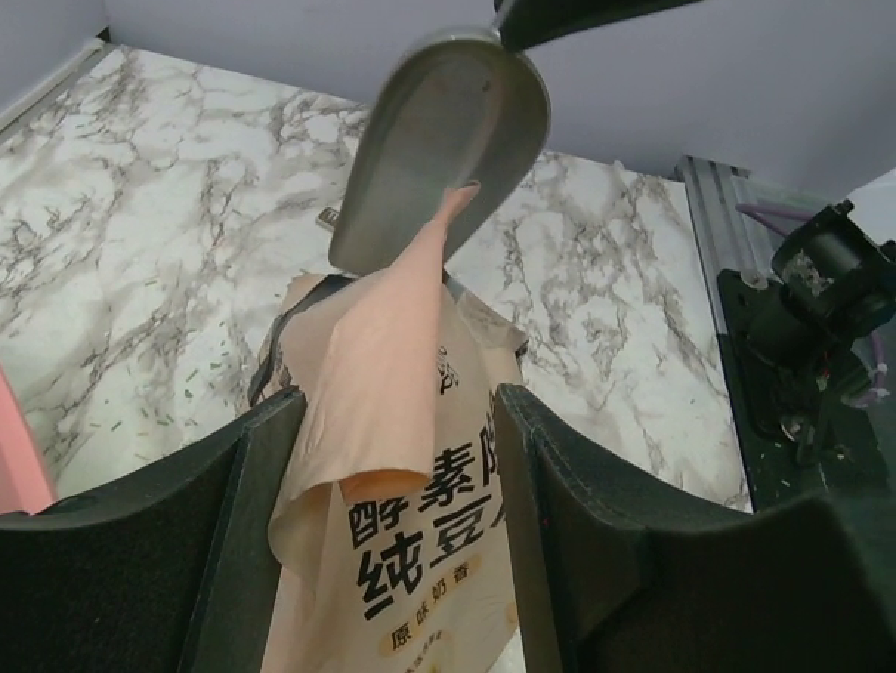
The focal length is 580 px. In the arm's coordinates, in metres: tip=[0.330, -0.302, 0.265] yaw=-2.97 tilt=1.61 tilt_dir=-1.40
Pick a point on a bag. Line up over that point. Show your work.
Bag: at (423, 556)
Where the gripper would land: (400, 397)
Gap right in the picture ~ 0.019 m
Gap up in the picture ~ -0.010 m
Picture right, in the arm's axes = (cos(yaw), sin(yaw)) = (cos(-2.97), sin(-2.97)) = (-0.985, -0.171)
Picture up, in the arm's axes = (-sin(yaw), cos(yaw)) = (0.171, -0.985)
Move = gap right * picture right + gap up * picture up = 0.019 * (-0.985, -0.171) + (-0.010) * (0.171, -0.985) = (-0.020, 0.007) m
New position = tip + move = (0.330, -0.302) + (-0.020, 0.007) = (0.310, -0.295) m
Distance to move = sqrt((-0.020)**2 + 0.007**2) = 0.021 m
Already lined up (within 0.02 m)? 0.021 >= 0.02, so no
